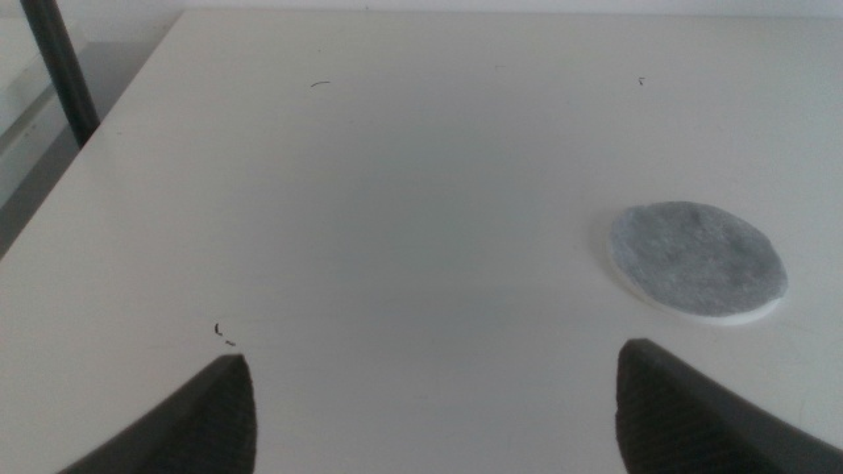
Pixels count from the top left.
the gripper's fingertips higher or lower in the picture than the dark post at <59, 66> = lower
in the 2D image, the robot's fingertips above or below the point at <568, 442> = above
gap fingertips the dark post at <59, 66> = 38 cm
